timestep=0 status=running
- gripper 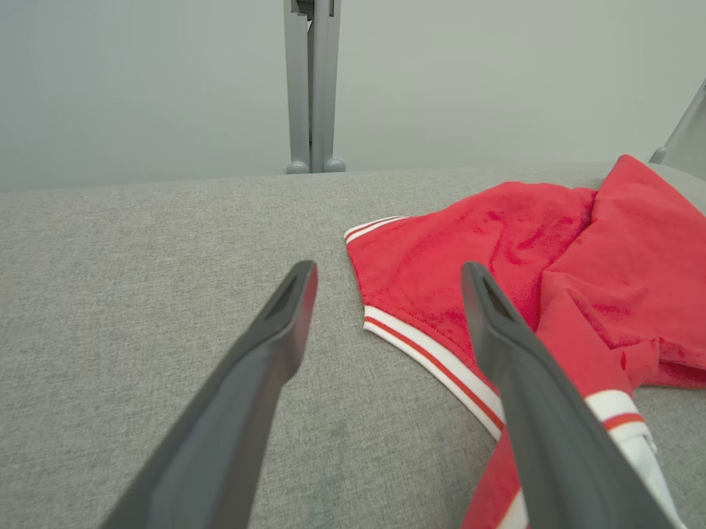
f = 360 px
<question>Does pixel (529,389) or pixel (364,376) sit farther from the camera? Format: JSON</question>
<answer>{"result": "pixel (364,376)"}</answer>
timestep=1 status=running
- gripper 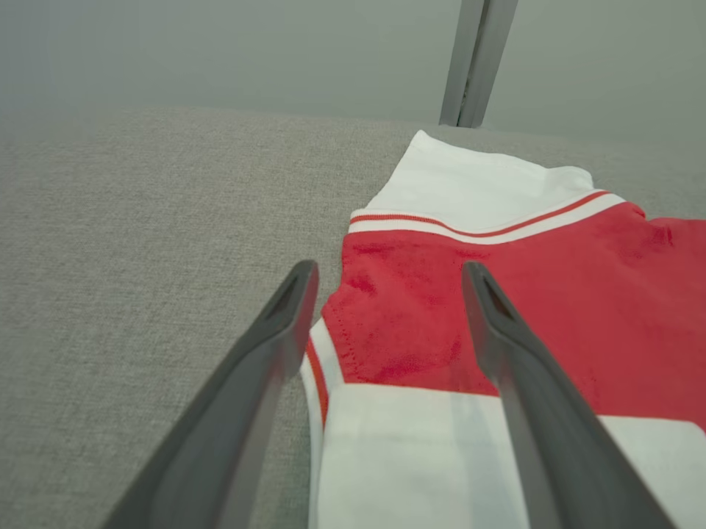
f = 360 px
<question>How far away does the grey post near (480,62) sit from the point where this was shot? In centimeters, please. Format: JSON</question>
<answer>{"result_cm": 52.8}</answer>
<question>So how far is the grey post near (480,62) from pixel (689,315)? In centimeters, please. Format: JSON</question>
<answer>{"result_cm": 50.7}</answer>
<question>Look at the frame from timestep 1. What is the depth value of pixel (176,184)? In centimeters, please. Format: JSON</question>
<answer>{"result_cm": 22.6}</answer>
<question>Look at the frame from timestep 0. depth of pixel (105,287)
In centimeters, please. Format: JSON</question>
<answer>{"result_cm": 22.5}</answer>
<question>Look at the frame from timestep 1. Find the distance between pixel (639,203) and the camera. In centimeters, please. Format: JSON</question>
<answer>{"result_cm": 21.9}</answer>
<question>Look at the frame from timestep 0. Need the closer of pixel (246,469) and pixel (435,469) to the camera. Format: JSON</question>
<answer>{"result": "pixel (246,469)"}</answer>
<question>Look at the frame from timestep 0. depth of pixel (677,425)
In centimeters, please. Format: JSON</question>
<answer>{"result_cm": 17.8}</answer>
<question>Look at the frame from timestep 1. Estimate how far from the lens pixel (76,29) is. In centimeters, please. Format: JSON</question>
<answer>{"result_cm": 51.2}</answer>
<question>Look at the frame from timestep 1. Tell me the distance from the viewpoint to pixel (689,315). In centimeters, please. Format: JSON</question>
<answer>{"result_cm": 15.6}</answer>
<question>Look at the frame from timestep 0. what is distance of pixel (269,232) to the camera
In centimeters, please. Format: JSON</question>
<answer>{"result_cm": 27.3}</answer>
